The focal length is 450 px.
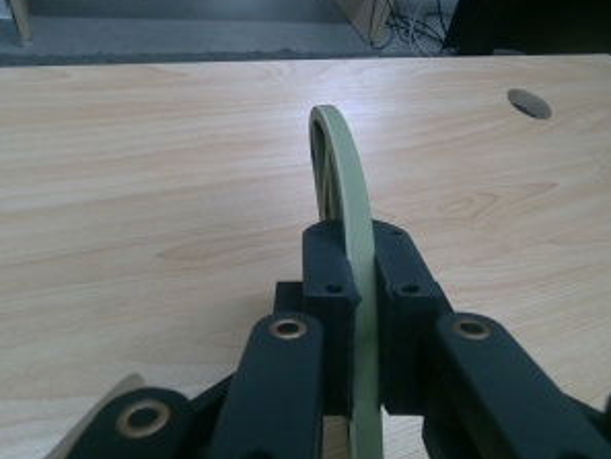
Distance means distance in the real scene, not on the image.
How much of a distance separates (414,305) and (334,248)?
24mm

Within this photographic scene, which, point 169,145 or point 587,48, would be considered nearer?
point 169,145

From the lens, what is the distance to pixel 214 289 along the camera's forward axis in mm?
242

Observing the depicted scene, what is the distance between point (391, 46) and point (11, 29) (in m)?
1.238

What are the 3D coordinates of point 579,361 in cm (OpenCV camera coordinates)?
(16.5, 7.9, 26.7)

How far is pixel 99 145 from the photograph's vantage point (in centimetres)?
28.7

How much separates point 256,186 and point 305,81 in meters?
0.137

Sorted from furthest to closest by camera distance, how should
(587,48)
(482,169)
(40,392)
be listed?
(587,48) → (482,169) → (40,392)

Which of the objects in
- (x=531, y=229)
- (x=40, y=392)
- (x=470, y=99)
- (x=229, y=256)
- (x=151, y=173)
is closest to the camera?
(x=40, y=392)

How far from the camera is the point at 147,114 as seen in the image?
0.315 m

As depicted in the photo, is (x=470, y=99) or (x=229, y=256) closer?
(x=229, y=256)

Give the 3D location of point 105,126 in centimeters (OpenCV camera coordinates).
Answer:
(-13.4, -6.9, 29.8)

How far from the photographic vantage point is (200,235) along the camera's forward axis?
262 millimetres

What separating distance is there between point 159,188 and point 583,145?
1.292 ft

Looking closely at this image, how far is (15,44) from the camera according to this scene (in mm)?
1210

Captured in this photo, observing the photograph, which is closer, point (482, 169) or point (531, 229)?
point (531, 229)

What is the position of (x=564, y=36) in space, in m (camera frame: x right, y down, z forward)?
(0.723, -0.540, 1.242)

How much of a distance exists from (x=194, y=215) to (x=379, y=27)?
1.589 metres

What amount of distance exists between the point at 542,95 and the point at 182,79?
0.371m

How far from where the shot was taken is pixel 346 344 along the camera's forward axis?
0.079 m

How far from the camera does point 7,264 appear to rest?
0.734ft

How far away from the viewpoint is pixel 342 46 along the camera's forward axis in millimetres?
1617

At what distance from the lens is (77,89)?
31.4cm
